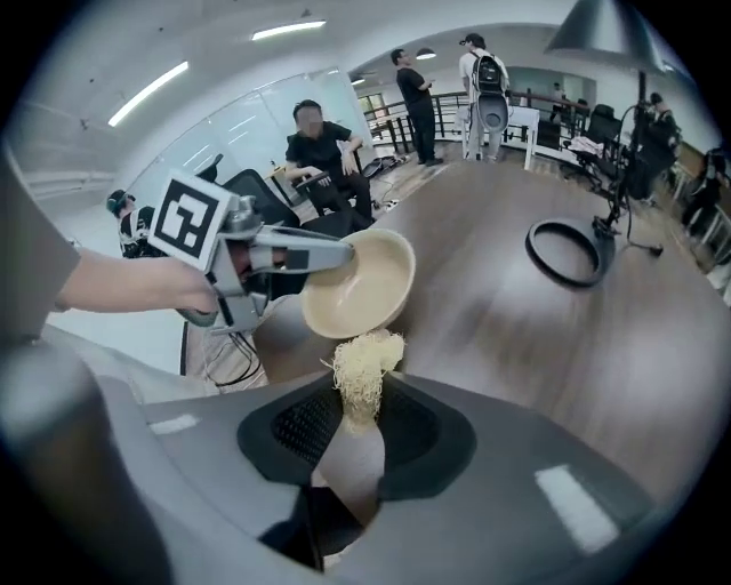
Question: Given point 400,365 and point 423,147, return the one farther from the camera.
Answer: Point 423,147

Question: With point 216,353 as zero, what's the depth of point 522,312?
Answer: -46.8 inches

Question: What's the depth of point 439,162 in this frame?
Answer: 80.8 inches

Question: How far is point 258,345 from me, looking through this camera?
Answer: 10.7 inches

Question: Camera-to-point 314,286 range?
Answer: 7.4 inches

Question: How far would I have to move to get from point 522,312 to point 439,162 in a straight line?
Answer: 109.3 inches

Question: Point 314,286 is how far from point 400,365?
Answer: 5.2 inches

